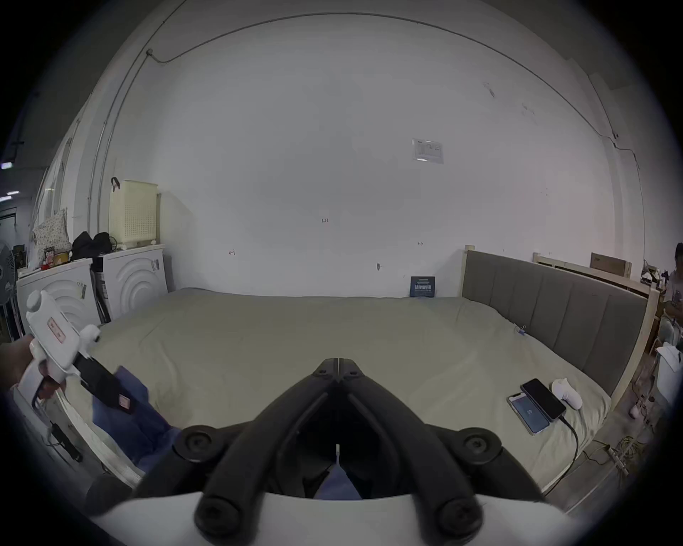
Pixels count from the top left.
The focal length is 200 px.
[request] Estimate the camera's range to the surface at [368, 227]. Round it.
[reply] 121 cm
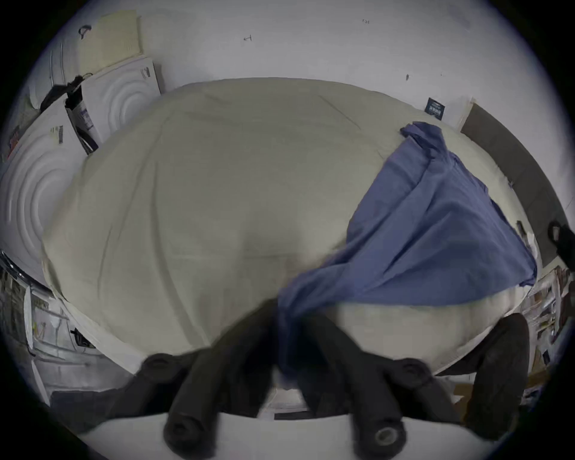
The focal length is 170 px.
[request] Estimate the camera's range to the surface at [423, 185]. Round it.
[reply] 20 cm
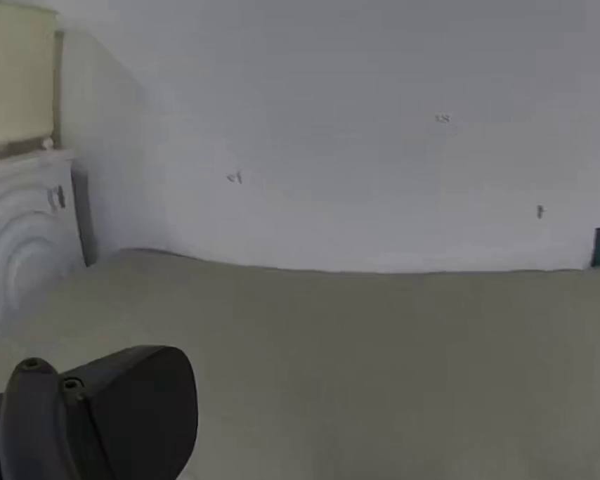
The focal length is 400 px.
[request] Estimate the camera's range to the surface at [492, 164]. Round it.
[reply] 107 cm
